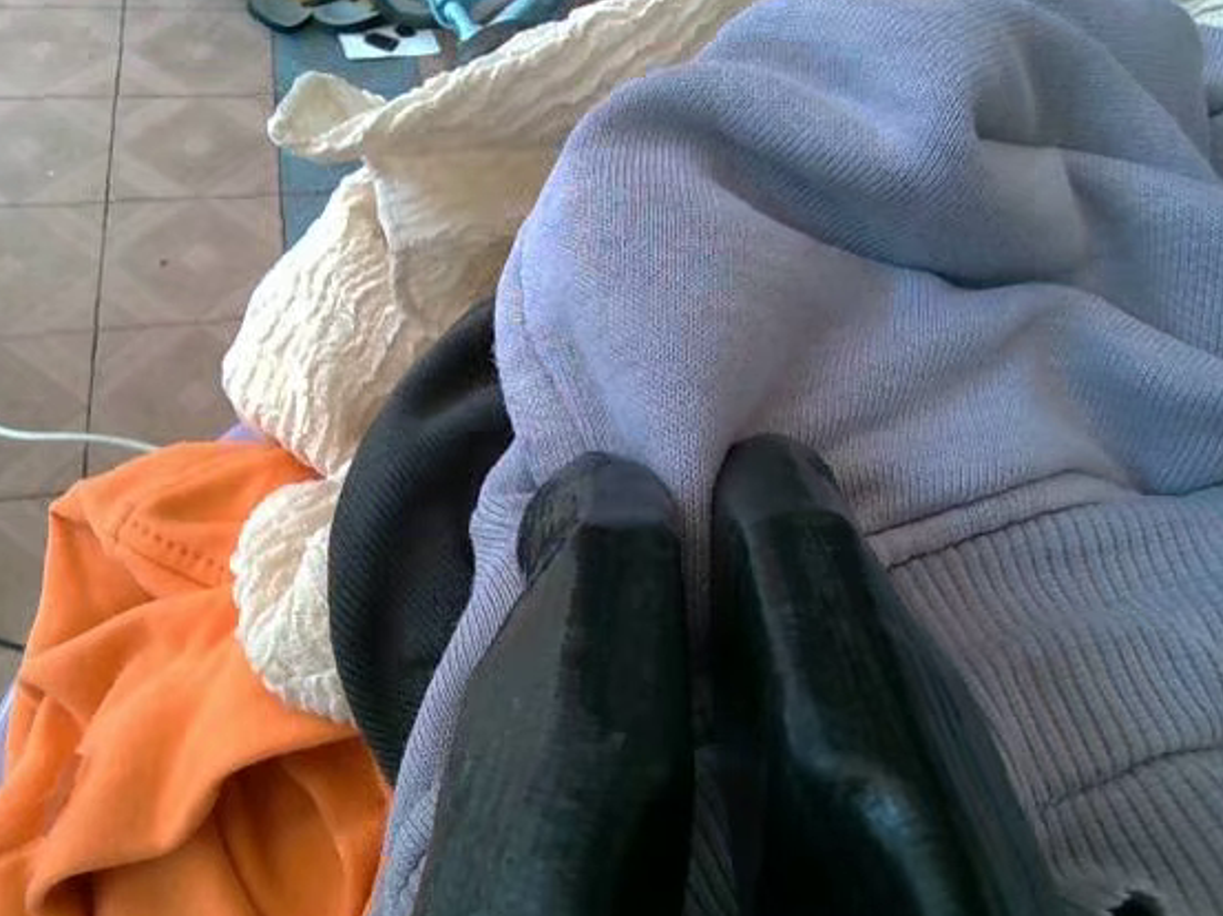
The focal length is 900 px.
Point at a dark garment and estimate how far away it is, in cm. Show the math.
Pixel: (401, 545)
Endpoints: (358, 723), (465, 316)
Apparent size = √((465 - 358)² + (723 - 316)²) = 421 px
Actual size ≈ 5.3 cm
Depth = focal length · actual size / apparent size = 900 · 5.3 / 421 = 11.3 cm
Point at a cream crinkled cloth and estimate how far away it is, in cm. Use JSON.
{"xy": [467, 142], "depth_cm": 13.8}
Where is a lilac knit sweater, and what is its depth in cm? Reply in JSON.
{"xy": [945, 189], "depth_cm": 11.1}
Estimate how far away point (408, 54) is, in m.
1.20
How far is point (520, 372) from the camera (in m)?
0.11
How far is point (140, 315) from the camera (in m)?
0.92
